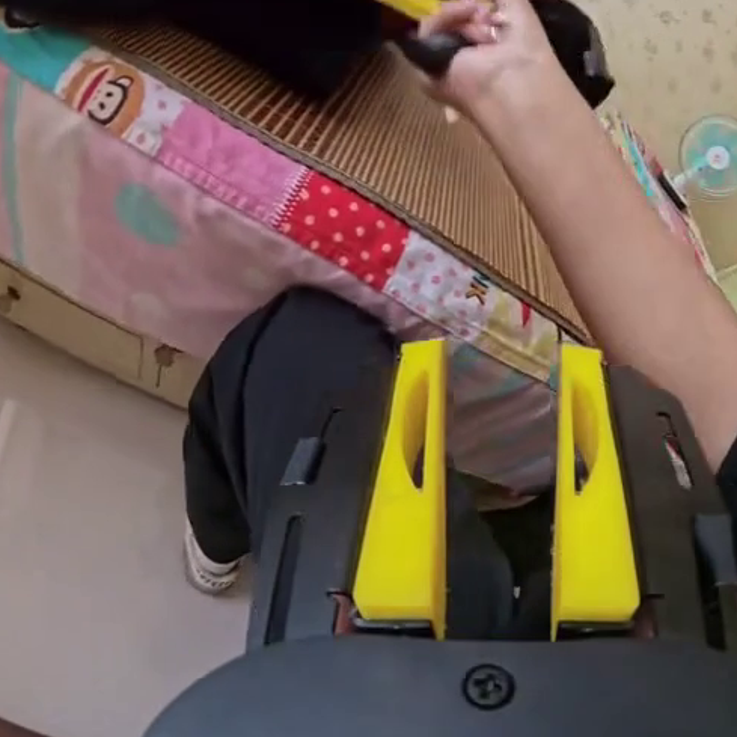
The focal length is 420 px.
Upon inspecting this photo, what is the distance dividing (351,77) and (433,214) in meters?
0.22

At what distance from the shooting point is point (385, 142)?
1.483 feet

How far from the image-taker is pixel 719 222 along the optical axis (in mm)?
1741

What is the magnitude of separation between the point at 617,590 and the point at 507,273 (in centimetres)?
45.5

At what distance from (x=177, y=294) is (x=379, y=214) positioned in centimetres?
23.1

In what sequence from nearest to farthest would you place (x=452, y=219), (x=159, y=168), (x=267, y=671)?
(x=267, y=671)
(x=159, y=168)
(x=452, y=219)

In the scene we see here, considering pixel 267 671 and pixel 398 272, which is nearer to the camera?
pixel 267 671

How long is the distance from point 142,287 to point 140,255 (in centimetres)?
5.1

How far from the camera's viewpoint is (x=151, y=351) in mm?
653

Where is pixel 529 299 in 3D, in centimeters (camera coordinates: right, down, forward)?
(19.0, -8.4, 47.8)

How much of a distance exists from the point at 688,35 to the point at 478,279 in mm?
1869

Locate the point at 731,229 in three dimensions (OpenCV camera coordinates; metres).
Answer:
(2.038, -0.829, 1.744)

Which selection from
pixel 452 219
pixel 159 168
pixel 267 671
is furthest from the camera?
pixel 452 219

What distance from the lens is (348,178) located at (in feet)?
1.28

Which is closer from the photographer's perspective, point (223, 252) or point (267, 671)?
point (267, 671)

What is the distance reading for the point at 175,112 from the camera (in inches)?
12.45

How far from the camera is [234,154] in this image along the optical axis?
1.113ft

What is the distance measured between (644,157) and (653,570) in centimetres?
205.3

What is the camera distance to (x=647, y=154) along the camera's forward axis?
1524mm

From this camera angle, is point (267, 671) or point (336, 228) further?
point (336, 228)

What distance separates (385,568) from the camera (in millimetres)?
71

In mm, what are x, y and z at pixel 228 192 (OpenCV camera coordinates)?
(-125, -143, 343)

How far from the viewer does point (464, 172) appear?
52.2cm
